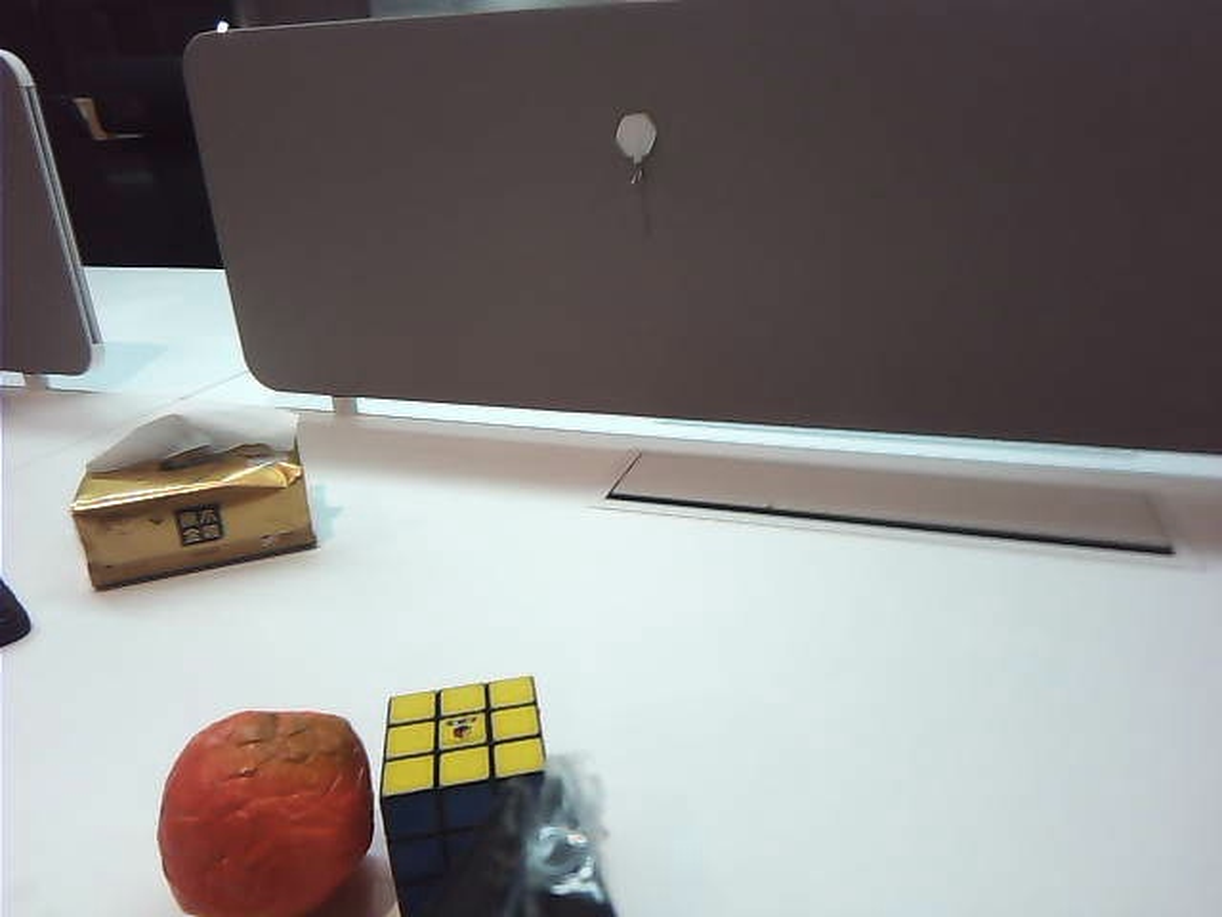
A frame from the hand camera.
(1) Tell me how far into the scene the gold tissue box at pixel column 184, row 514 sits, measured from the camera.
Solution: 0.551 metres
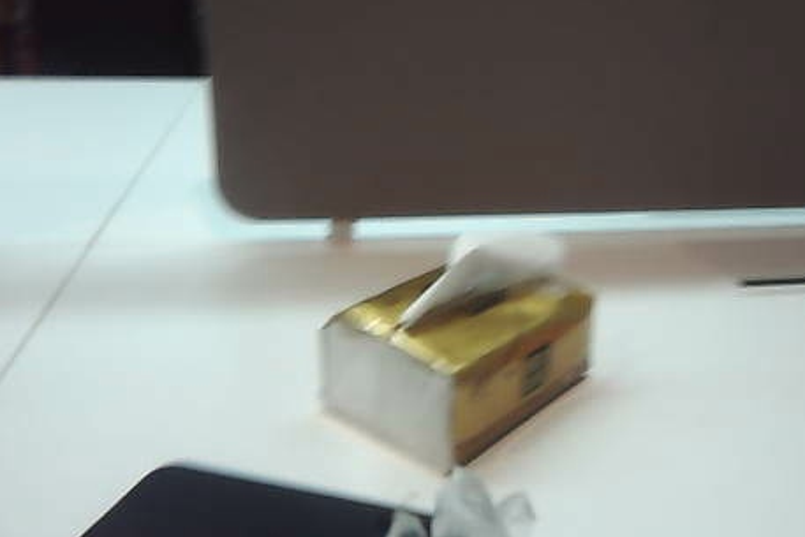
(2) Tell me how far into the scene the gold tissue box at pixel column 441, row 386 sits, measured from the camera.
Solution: 0.396 metres
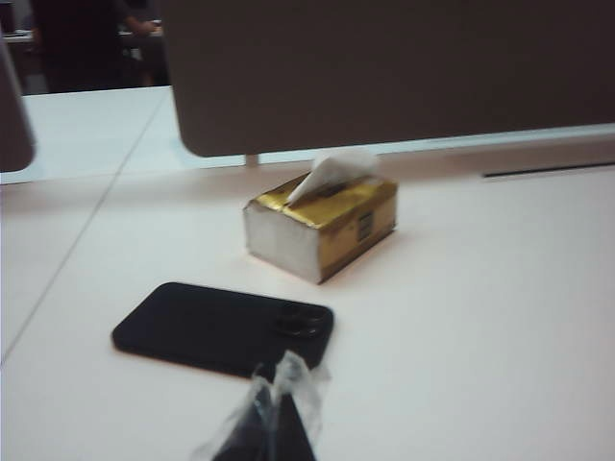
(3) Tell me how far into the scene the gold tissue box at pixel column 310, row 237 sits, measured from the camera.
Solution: 0.384 metres
